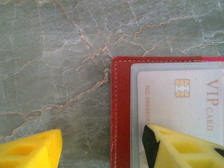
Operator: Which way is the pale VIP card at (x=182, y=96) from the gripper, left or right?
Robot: It's right for the pale VIP card at (x=182, y=96).
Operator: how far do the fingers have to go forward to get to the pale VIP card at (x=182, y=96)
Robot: 1.0 cm or so.
